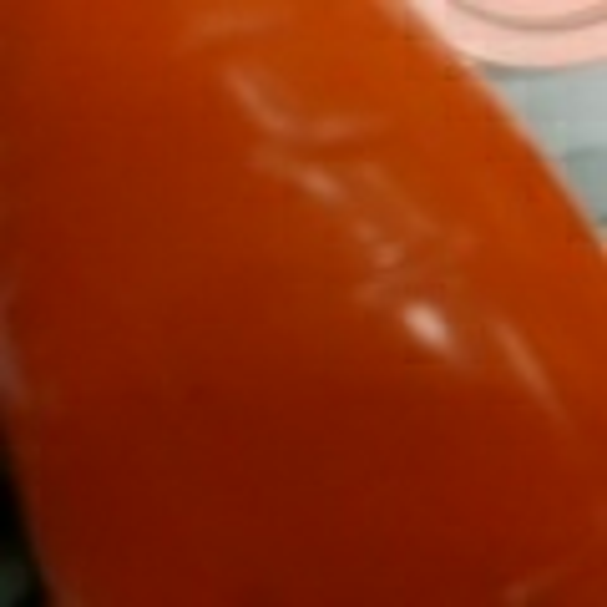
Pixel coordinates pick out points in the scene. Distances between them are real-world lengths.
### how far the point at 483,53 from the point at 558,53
Roughly 0.023 meters in a straight line.

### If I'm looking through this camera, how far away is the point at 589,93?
Looks like 0.288 meters.

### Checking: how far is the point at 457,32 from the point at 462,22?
~0.003 meters

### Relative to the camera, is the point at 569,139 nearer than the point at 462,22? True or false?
false

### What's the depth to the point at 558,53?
Around 0.227 meters.

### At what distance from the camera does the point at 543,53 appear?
About 0.226 meters.

